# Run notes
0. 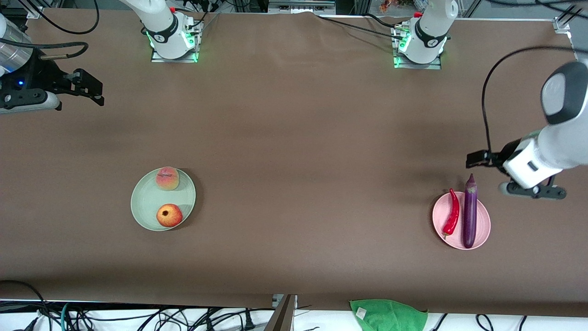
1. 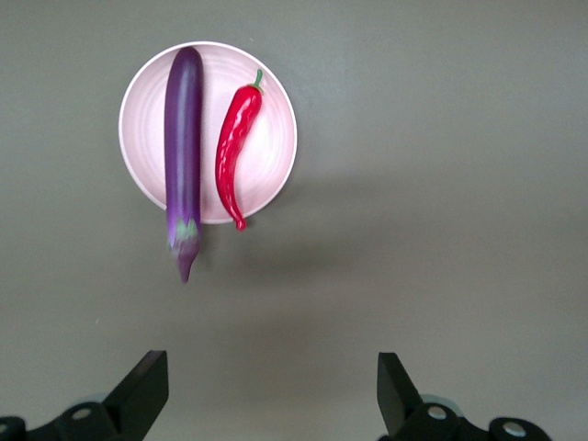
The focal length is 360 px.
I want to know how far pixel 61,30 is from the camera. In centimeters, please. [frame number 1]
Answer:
38.8 cm.
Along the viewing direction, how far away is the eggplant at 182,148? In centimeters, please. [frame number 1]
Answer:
38.3 cm.
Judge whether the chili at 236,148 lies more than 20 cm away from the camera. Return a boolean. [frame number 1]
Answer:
True
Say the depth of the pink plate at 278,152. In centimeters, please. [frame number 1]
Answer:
42.0 cm.
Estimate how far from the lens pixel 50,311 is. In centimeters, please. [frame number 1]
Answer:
46.5 cm.
